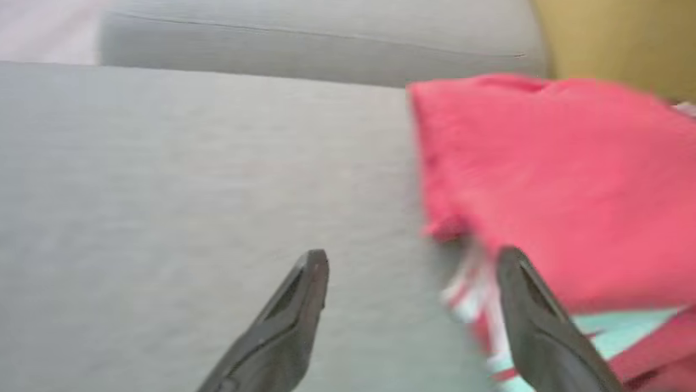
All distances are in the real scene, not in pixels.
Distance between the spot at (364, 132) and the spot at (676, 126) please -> Around 0.175m.
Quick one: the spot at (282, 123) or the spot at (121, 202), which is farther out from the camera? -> The spot at (282, 123).
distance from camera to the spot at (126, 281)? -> Around 0.185m.
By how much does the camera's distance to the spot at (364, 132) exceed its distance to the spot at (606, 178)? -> Around 0.122m.
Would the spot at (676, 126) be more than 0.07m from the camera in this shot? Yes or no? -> Yes.
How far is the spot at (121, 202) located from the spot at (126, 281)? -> Around 0.050m.
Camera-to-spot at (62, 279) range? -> Around 0.186m.
